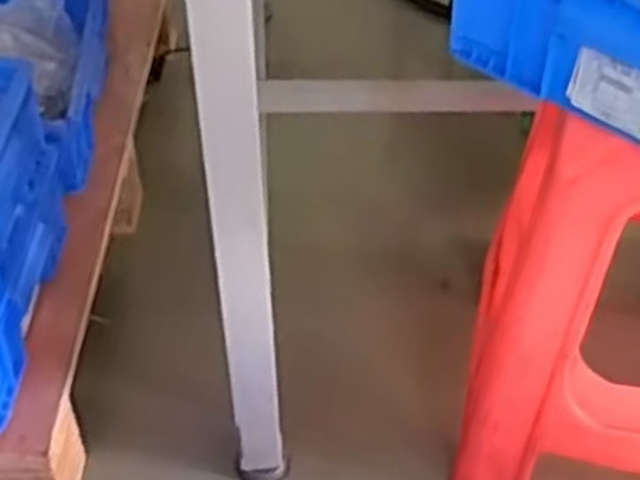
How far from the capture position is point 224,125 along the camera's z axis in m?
0.653

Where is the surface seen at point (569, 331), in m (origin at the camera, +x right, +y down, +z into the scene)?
(0.209, 0.077, 0.758)

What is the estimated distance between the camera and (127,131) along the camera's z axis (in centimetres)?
118.9

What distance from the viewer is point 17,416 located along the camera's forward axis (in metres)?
0.871

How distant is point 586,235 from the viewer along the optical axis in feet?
2.308

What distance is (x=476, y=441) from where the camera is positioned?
2.863ft

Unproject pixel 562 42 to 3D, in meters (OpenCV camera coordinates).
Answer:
(0.161, -0.131, 0.604)

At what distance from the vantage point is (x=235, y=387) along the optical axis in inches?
33.01

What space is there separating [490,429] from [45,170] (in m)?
0.503

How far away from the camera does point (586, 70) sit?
614 mm

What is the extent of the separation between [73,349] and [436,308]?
1.345 feet

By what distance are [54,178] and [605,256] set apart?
0.554m

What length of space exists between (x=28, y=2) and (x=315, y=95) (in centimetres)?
34.4

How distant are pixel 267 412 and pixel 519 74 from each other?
40.0 cm

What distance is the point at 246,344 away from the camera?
31.65 inches

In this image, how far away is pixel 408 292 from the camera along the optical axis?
1125mm

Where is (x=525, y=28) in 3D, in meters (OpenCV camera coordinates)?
(0.141, -0.144, 0.626)
